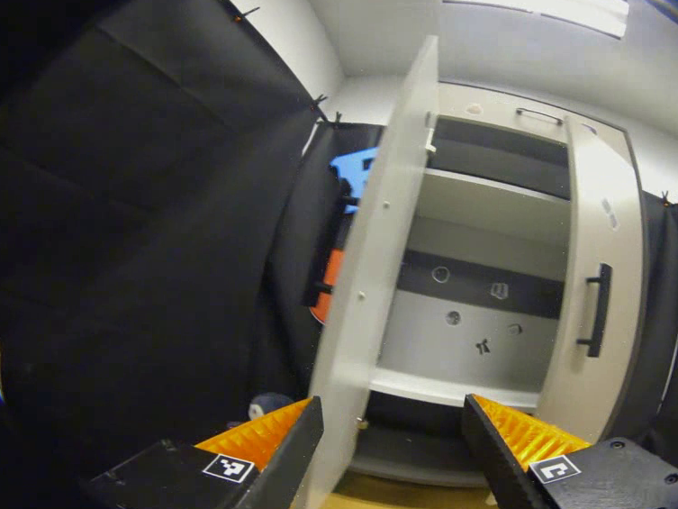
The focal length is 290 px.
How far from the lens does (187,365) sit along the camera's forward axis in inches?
26.56

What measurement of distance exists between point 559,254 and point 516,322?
0.249 meters

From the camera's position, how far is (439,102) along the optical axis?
52.8 centimetres

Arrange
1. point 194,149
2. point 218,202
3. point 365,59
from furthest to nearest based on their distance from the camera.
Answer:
point 365,59 → point 218,202 → point 194,149

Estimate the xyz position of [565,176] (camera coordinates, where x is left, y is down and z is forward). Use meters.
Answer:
(-0.533, -0.235, 0.517)

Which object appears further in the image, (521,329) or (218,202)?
(218,202)

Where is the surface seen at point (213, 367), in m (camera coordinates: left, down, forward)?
(0.400, 0.372, 0.761)

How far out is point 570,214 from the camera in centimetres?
44.2

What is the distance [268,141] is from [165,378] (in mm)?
907

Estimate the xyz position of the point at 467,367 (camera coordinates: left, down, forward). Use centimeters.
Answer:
(-30.7, 31.5, 60.3)

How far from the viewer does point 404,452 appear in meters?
0.458

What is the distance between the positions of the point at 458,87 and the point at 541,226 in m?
0.428

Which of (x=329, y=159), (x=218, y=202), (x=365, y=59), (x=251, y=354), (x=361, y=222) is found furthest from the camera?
(x=365, y=59)

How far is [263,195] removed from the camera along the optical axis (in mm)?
965

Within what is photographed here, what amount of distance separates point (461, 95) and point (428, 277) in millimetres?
511

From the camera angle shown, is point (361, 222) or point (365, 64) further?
point (365, 64)

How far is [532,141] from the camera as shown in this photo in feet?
1.551

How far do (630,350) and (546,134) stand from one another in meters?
0.521

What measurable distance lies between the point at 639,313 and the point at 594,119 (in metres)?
0.521

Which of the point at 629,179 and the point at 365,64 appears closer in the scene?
the point at 629,179

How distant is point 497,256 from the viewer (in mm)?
650

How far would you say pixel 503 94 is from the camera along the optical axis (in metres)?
0.496

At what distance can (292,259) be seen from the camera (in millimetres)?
996
